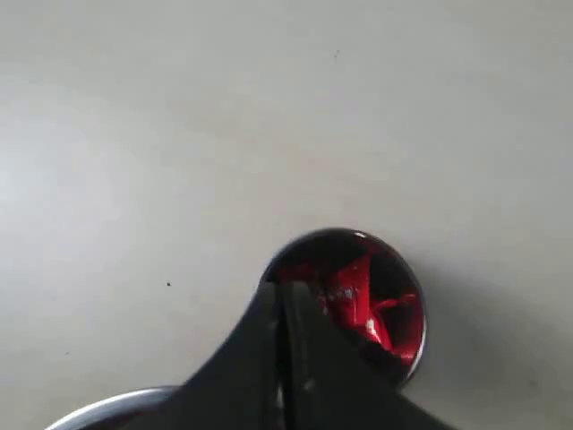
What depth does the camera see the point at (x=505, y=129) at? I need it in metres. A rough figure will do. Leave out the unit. 0.25
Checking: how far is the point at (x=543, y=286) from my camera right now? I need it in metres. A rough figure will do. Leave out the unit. 0.23
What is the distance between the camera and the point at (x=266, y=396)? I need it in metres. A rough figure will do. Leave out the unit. 0.07
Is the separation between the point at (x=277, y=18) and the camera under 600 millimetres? Yes.
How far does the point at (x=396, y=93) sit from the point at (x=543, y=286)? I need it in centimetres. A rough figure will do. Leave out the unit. 13
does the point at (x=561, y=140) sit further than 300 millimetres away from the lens No.
